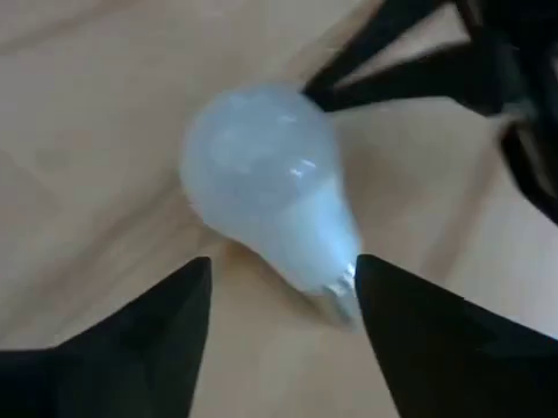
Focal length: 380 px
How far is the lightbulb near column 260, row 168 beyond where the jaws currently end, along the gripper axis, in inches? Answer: 1.1in
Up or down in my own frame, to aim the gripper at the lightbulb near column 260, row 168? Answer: up
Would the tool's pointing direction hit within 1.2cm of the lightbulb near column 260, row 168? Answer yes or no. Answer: no
